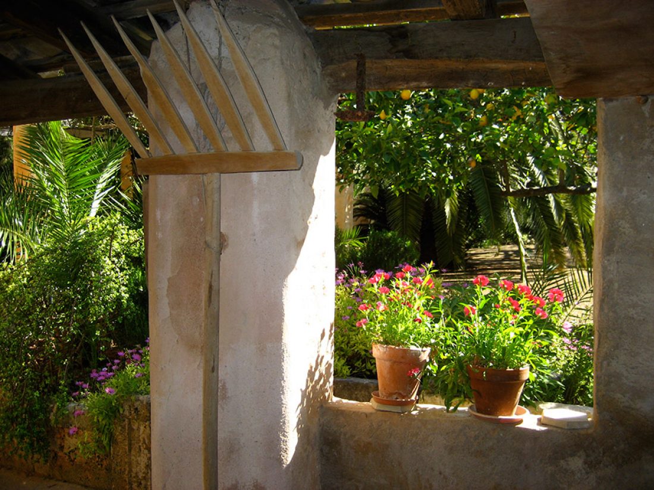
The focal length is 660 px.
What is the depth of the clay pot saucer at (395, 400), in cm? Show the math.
Endpoints: (371, 396), (417, 402)
Physical size ≈ 23.4 cm
Apparent size = √((417 − 371)² + (402 − 396)²) = 46 px
Distance = focal length × physical size / apparent size = 660 × 23.4 / 46 = 335.7 cm
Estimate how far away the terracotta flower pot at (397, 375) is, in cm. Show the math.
Endpoints: (372, 353), (430, 353)
Physical size ≈ 29.2 cm
Apparent size = 430 − 372 = 58 px
Distance = focal length × physical size / apparent size = 660 × 29.2 / 58 = 332.3 cm
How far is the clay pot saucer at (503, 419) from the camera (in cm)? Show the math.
Endpoints: (468, 412), (528, 413)
Physical size ≈ 28.9 cm
Apparent size = √((528 − 468)² + (413 − 412)²) = 60 px
Distance = focal length × physical size / apparent size = 660 × 28.9 / 60 = 317.9 cm
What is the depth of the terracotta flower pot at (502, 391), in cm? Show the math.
Endpoints: (467, 372), (529, 372)
Physical size ≈ 29.6 cm
Apparent size = 529 − 467 = 62 px
Distance = focal length × physical size / apparent size = 660 × 29.6 / 62 = 315.1 cm
